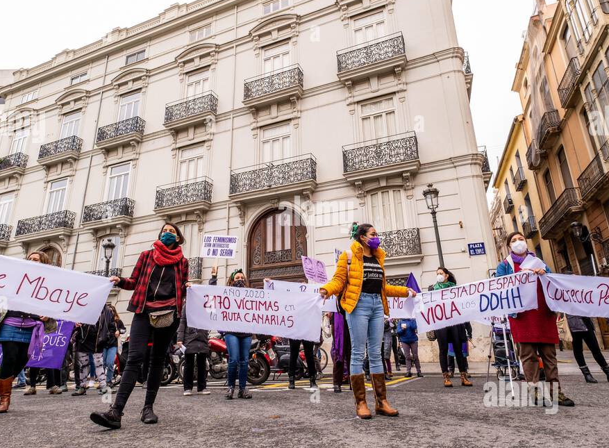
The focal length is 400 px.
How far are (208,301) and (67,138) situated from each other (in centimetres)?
2200

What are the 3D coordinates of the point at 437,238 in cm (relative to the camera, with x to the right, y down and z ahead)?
(417, 48, 1236)

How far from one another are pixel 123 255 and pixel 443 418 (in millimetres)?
18646

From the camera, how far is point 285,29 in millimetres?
20337

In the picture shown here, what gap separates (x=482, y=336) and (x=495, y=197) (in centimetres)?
3145

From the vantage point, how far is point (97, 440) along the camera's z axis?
3088mm

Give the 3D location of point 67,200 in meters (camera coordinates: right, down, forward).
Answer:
(-12.76, -1.21, 22.09)

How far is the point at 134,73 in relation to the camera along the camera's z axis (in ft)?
77.4

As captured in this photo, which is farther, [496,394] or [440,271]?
[440,271]

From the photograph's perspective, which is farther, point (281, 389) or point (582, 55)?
point (582, 55)

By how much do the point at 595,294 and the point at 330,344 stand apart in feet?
35.2

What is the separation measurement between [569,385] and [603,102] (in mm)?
13973

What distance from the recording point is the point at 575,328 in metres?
6.21

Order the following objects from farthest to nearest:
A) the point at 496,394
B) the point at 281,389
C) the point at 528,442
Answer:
the point at 281,389, the point at 496,394, the point at 528,442

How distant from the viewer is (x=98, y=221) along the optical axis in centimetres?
1993

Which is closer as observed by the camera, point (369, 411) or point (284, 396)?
point (369, 411)

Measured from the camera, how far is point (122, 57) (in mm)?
25133

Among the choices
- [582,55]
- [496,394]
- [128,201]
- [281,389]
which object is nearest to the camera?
[496,394]

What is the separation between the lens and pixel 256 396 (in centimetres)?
588

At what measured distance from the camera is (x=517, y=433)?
291 centimetres

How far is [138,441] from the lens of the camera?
118 inches

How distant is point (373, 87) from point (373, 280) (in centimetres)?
1464

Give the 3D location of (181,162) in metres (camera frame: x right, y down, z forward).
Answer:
(-6.00, -2.95, 20.02)
